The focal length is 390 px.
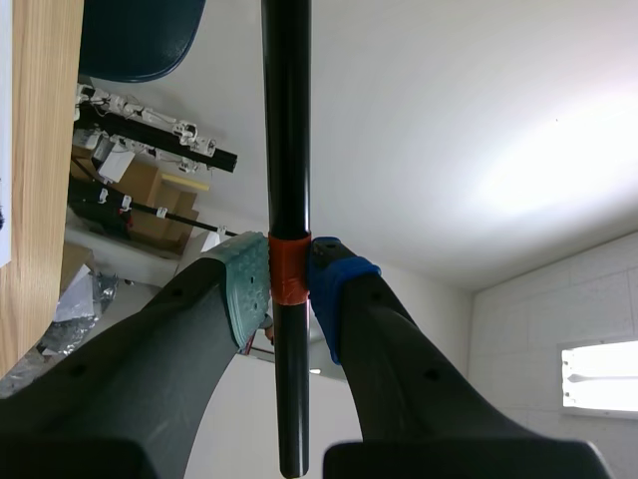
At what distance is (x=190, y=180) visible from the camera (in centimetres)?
219.5

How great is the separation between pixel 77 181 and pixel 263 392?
1.513 meters

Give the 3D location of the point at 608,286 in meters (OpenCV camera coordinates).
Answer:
(1.319, 0.230, 1.792)

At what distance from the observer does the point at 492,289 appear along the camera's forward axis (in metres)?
2.648

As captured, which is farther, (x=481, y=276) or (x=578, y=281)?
(x=481, y=276)

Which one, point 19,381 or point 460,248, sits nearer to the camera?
point 19,381

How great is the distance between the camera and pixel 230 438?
220.1 centimetres

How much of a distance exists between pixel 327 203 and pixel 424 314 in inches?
44.83

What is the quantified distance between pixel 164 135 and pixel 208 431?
1.631 meters

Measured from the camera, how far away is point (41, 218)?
0.397 m

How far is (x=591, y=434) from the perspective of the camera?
1.635 m

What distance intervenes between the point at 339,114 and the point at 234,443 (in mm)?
1872

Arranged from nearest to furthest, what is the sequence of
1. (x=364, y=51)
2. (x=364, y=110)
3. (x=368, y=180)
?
(x=364, y=51) → (x=364, y=110) → (x=368, y=180)

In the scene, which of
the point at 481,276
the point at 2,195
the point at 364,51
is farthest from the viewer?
the point at 481,276

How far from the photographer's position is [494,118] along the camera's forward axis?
1364 mm

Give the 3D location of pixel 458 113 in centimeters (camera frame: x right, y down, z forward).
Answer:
(47.3, -44.2, 138.3)

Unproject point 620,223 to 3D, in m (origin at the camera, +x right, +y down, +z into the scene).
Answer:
(1.327, -0.065, 1.729)

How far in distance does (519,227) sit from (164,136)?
67.64 inches

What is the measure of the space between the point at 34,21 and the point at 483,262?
241.1 centimetres

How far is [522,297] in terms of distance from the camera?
2330mm

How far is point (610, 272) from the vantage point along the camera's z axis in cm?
180.6

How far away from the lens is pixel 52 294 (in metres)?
0.480

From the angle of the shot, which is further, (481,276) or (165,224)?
(481,276)
